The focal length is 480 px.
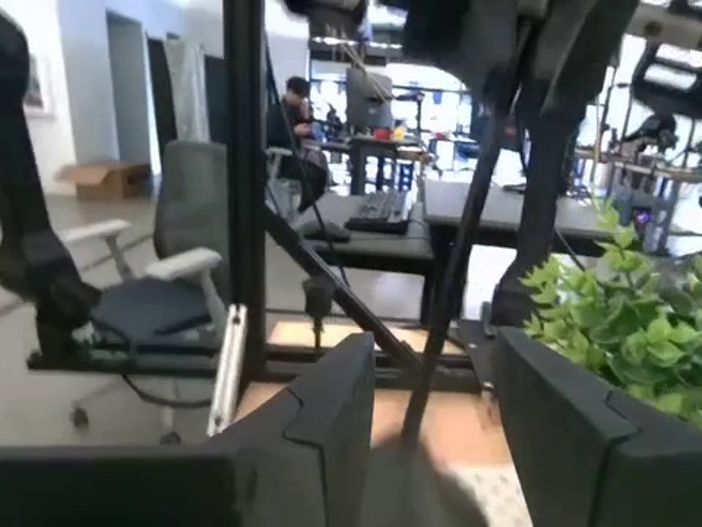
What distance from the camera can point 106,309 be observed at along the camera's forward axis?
67.49 inches

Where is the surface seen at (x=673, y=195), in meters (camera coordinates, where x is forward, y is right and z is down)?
(4.194, 3.036, -0.642)

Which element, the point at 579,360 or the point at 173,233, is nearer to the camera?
the point at 579,360

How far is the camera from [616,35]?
158 mm

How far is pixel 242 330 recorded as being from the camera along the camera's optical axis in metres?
0.594

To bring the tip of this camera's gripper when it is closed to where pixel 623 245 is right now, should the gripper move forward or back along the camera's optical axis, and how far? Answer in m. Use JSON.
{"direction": "forward", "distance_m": 0.108}

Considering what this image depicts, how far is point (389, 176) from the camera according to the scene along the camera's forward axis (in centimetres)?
385.1

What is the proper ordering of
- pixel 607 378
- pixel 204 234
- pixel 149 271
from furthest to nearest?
pixel 204 234 → pixel 149 271 → pixel 607 378

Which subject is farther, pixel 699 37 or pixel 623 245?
pixel 623 245

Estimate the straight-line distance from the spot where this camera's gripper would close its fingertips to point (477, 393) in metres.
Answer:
0.561

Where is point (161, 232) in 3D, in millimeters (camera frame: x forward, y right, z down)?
(2063, -785, -131)

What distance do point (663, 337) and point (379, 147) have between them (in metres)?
3.618

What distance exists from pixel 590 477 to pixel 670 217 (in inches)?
201.44

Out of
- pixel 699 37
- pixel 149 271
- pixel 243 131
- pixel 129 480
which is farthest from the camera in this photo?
pixel 149 271

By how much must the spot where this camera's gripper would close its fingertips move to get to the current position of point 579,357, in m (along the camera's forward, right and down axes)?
(0.099, 0.084, 0.024)

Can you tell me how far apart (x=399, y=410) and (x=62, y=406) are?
1.866 meters

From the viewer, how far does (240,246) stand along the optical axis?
579 mm

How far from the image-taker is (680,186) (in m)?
4.168

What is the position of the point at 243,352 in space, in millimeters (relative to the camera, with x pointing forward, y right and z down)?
(613, -134, 112)

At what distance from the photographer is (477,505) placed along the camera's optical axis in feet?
0.886

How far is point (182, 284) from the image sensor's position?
1.893 meters

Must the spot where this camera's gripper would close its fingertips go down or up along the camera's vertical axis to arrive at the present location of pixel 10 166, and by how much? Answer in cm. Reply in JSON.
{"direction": "up", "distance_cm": 12.5}

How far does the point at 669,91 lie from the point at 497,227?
31.46 inches

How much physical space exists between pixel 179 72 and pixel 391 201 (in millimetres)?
4288

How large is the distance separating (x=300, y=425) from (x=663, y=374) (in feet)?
0.603

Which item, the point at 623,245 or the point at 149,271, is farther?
the point at 149,271

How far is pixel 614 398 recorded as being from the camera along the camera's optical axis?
0.224 feet
